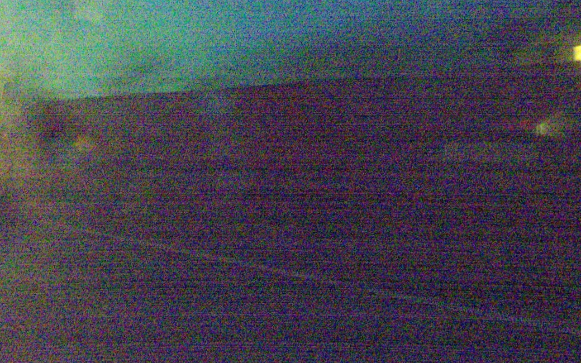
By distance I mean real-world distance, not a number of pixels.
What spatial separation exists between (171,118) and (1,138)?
5745 millimetres

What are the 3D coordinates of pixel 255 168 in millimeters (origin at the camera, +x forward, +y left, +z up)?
(8996, 567, 205)

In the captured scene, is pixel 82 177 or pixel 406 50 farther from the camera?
pixel 406 50

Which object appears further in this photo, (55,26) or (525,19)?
(525,19)

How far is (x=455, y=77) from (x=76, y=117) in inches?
339

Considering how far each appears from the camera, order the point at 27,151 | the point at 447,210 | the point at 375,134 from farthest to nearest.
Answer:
the point at 27,151 > the point at 375,134 > the point at 447,210

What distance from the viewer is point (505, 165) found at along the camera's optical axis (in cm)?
664

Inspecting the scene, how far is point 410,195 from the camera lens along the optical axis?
20.3ft

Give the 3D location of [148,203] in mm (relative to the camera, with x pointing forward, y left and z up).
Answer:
(10296, 2644, -388)

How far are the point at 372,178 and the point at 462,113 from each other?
1.49 meters

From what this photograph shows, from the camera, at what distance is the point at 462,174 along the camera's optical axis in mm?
6945

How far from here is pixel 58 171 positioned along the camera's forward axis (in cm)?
1063

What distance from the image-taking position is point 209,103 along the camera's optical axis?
376 inches

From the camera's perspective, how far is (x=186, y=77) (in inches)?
394

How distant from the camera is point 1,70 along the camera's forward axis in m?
13.9

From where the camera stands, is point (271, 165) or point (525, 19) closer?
point (271, 165)

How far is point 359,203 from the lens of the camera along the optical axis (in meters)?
6.60

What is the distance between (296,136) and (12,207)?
6968 millimetres

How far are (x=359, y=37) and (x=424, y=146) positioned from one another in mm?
33900

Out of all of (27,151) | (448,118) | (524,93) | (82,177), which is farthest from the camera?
(27,151)

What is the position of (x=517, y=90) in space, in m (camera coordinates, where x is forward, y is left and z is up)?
(6.47, -2.59, 1.02)

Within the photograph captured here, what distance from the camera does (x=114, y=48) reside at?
446 inches

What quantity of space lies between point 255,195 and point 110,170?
3.27 m
